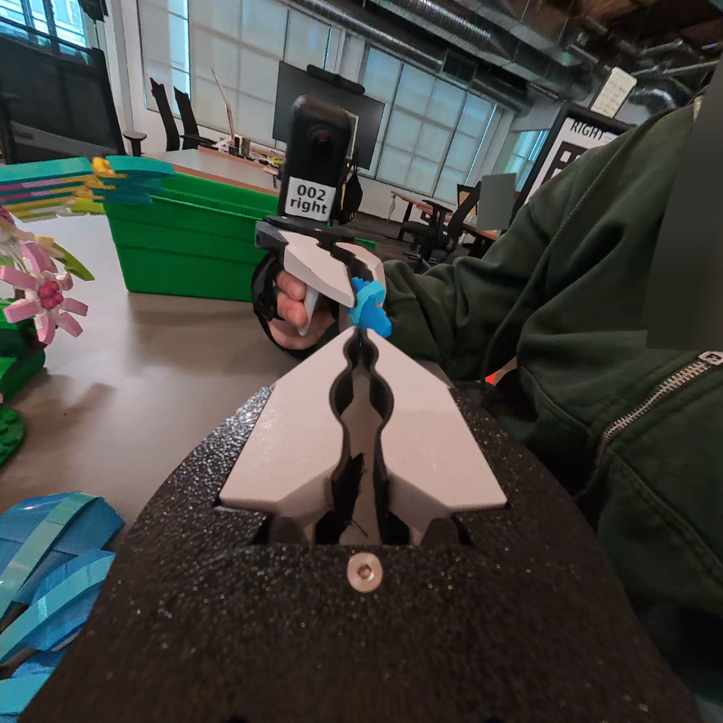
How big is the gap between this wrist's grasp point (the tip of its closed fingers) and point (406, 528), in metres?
0.124

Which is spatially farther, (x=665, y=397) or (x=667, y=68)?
(x=667, y=68)

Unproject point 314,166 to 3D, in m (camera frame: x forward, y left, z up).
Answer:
(0.239, 0.037, 0.154)

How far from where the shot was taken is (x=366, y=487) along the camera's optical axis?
0.203 meters

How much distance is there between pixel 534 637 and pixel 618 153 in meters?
0.367

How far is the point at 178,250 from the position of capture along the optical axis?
31.7 centimetres

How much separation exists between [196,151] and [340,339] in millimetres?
2652

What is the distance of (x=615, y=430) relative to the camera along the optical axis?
0.204m

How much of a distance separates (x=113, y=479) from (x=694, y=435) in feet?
1.060

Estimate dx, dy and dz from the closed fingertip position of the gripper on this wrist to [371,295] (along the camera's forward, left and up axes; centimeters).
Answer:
(-0.5, -0.5, 1.7)

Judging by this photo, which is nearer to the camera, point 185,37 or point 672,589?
point 672,589

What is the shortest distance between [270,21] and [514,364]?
6.993 metres

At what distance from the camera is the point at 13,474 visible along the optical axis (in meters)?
0.154

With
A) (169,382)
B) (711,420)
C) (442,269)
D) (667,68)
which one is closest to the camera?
(711,420)

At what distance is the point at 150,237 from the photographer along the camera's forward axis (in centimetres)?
29.9

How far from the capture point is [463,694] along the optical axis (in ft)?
0.126

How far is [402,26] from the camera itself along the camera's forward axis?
4.578m

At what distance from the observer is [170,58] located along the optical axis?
470.3 centimetres

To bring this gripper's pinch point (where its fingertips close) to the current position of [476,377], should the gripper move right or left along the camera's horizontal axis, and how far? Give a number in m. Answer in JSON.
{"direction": "right", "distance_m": 0.155}

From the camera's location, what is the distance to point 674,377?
0.183 metres

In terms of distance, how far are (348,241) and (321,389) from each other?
18.4 cm

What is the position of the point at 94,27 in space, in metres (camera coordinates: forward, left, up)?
(3.941, 3.466, 4.337)

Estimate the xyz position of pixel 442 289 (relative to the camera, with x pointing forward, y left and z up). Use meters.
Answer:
(0.382, -0.102, 0.091)

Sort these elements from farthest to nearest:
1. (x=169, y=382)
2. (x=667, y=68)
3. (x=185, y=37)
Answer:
1. (x=185, y=37)
2. (x=667, y=68)
3. (x=169, y=382)

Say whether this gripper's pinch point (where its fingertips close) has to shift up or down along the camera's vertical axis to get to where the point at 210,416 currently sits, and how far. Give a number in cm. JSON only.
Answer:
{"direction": "down", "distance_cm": 5.5}

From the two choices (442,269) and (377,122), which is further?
(377,122)

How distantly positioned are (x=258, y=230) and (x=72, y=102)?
2.087m
